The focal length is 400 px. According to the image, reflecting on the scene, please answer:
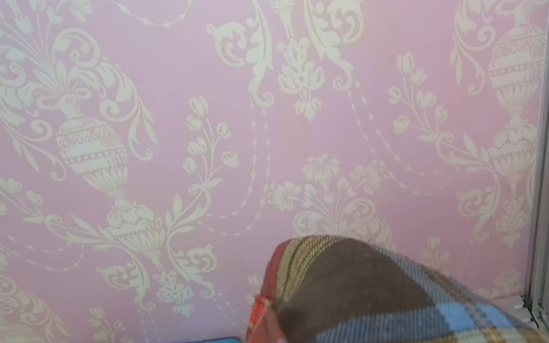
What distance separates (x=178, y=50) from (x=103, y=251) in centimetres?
31.7

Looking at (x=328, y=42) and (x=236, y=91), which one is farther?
(x=236, y=91)

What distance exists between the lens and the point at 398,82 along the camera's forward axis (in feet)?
1.614

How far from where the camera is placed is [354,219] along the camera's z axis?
59.2 centimetres

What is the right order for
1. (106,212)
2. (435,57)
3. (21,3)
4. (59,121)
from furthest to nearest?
(106,212)
(59,121)
(21,3)
(435,57)

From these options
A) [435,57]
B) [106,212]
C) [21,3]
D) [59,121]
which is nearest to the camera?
[435,57]

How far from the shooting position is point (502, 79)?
47.5 cm

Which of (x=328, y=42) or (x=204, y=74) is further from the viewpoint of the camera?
(x=204, y=74)

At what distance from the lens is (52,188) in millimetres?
613

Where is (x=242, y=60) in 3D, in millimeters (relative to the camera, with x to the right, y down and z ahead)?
(-31, -121, 503)

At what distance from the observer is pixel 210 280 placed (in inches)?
26.30

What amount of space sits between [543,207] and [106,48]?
0.610 metres

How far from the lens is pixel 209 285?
0.674 m

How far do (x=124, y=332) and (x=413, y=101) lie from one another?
0.592 m

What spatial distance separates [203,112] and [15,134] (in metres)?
0.230

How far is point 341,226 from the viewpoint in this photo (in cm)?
60.0

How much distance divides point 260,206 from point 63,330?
1.341 ft

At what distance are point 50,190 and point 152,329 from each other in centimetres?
26.9

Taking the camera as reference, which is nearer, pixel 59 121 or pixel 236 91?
pixel 236 91

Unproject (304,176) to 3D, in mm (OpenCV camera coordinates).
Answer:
(46, 7, 568)

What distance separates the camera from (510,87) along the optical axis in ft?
1.568

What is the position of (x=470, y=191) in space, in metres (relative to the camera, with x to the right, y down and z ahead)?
(0.294, 0.027, 0.554)

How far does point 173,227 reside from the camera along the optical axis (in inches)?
24.64
